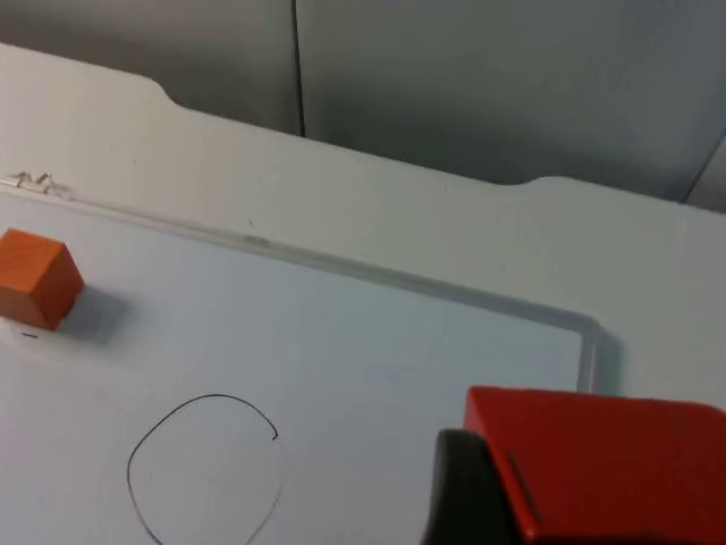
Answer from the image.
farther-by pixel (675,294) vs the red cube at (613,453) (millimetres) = 480
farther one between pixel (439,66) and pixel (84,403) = pixel (439,66)
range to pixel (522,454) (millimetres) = 113
